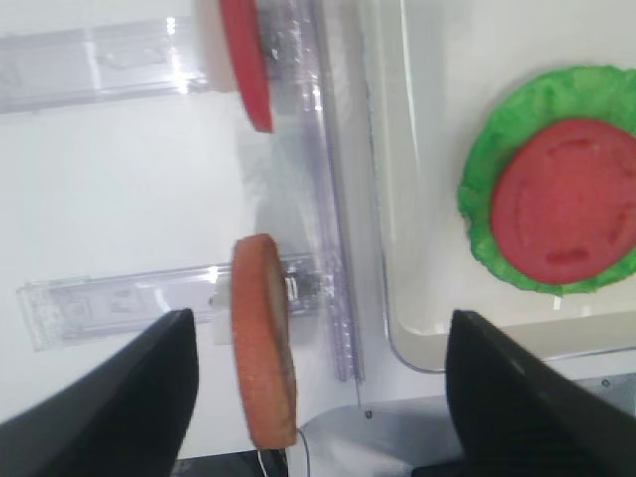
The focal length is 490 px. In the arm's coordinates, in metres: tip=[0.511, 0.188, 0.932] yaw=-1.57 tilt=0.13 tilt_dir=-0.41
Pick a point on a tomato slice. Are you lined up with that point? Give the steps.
Tomato slice: pixel (563, 199)
Where the gripper would land: (304, 196)
Error right in the image ≈ 0.129 m
Error up in the image ≈ 0.004 m
Image right, in the arm's axes = (cos(yaw), sin(yaw)) = (cos(-1.57), sin(-1.57)) = (0.001, -1.000)
Image up, in the arm's axes = (-sin(yaw), cos(yaw)) = (1.000, 0.001)
Move = error right × image right + error up × image up = 0.129 × (0.001, -1.000) + 0.004 × (1.000, 0.001) = (0.004, -0.129) m
New position = tip + move = (0.511, 0.188) + (0.004, -0.129) = (0.515, 0.059) m
Length of the move = √(0.004² + (-0.129)²) = 0.129 m
Lined up (within 0.02 m)? 0.129 ≥ 0.02, so no
